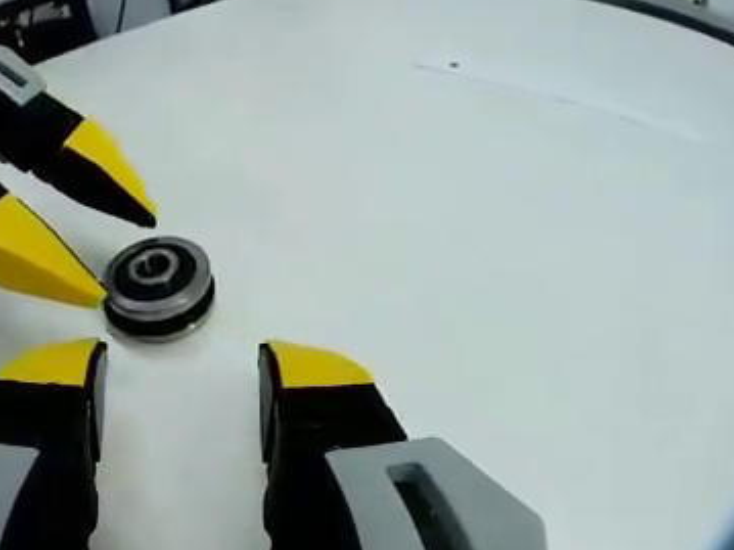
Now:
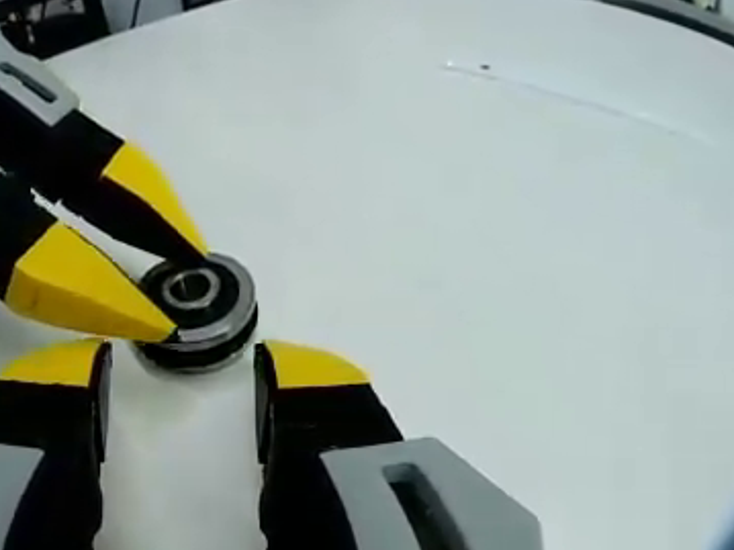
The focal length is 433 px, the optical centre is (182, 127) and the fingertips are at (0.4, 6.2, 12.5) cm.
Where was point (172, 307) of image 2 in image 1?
[136, 283]
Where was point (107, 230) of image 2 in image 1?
[73, 196]
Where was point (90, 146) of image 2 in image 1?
[56, 123]
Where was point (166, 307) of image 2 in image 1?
[130, 282]
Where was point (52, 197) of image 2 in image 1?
[23, 168]
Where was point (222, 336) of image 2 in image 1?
[179, 307]
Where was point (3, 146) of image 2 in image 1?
out of view
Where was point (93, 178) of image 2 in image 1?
[56, 150]
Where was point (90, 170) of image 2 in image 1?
[55, 143]
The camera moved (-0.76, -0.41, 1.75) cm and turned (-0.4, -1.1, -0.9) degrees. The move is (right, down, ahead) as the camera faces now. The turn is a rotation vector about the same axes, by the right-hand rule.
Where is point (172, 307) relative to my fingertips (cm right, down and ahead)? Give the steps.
Match in image 1: (136, 283)
Lens distortion: too large to triangulate
Depth ≈ 13.1 cm
Right of the camera ≈ -0.3 cm
Down from the camera ≈ 5.8 cm
From the fingertips = (right, down, depth) − fingertips = (-0.3, 5.8, 13.1) − (0.4, 6.2, 12.5) = (-0.7, -0.4, 0.6) cm
If I closed now, would that point be between the fingertips? maybe
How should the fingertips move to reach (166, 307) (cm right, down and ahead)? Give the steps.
Match in image 1: (130, 282)
Lens distortion: too large to triangulate
Depth ≈ 13.2 cm
Right of the camera ≈ -0.5 cm
Down from the camera ≈ 5.8 cm
From the fingertips = (right, down, depth) − fingertips = (-0.5, 5.8, 13.2) − (0.4, 6.2, 12.5) = (-0.9, -0.4, 0.7) cm
If I closed now, would that point be between the fingertips? maybe
